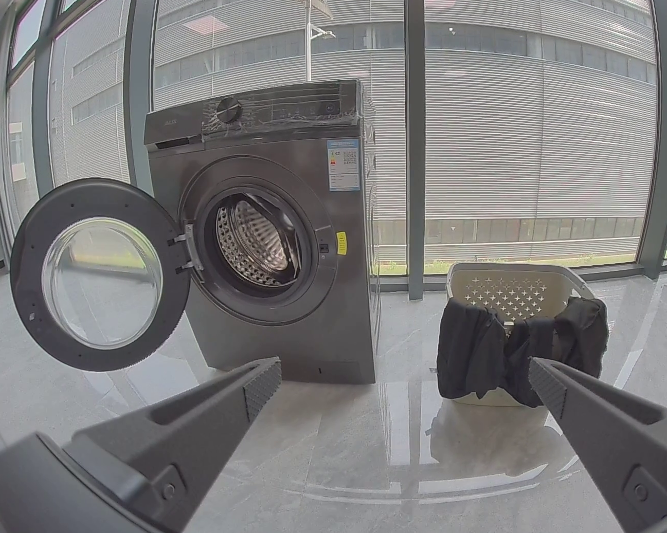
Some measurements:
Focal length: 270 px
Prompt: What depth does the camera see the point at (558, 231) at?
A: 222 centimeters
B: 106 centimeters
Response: B

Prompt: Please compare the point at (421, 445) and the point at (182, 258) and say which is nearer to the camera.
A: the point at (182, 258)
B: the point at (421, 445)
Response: B

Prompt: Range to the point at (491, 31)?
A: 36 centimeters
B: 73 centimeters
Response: B

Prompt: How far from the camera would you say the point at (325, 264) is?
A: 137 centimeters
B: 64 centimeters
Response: B

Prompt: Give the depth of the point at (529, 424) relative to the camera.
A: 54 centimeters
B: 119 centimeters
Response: A

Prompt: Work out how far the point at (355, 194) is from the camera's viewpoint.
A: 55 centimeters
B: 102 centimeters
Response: A

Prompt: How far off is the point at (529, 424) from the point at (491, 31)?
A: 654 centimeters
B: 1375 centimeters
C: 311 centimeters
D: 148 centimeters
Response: D

